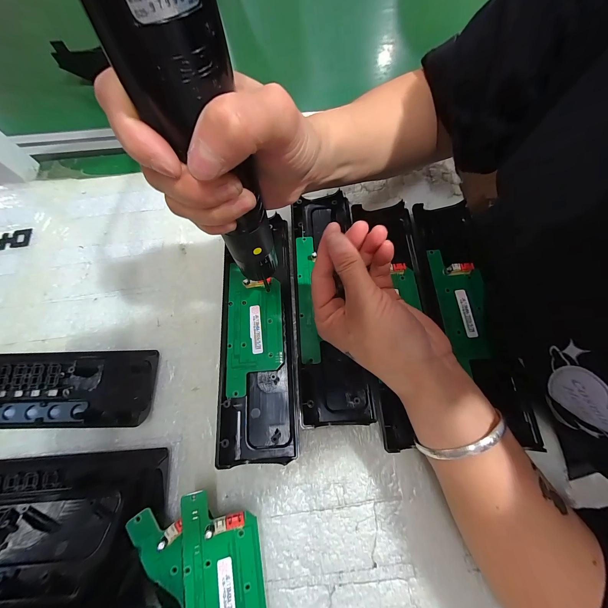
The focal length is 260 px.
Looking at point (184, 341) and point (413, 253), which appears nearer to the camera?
point (184, 341)

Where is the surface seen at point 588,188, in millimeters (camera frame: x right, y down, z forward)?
(271, -111, 250)

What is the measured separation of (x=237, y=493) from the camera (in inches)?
8.90

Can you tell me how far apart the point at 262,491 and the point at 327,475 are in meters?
0.06

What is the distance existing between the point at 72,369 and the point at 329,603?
30.2 centimetres

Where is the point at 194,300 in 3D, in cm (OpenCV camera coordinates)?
(-11.9, -0.4, 28.5)

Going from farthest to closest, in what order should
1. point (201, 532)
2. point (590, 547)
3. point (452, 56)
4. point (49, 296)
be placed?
point (49, 296)
point (452, 56)
point (201, 532)
point (590, 547)

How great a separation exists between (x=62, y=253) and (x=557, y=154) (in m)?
0.54

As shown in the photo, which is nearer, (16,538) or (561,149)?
(16,538)

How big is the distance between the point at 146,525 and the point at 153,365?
125 mm

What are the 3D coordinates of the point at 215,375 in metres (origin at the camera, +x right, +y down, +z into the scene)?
(-0.086, 0.069, 0.255)

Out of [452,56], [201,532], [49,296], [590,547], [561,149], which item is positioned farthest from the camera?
[49,296]

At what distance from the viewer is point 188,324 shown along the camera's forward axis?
276 mm

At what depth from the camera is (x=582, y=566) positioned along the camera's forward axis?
14.2cm

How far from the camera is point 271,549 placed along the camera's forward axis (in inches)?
8.33

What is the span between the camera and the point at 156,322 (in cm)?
27.8

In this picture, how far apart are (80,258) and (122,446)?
0.22m

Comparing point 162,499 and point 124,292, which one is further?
point 124,292

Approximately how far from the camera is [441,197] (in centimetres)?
32.0

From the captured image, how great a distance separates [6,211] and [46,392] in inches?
9.89

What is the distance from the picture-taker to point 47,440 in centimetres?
24.7

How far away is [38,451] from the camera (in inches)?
9.49

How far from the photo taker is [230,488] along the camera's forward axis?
228 millimetres
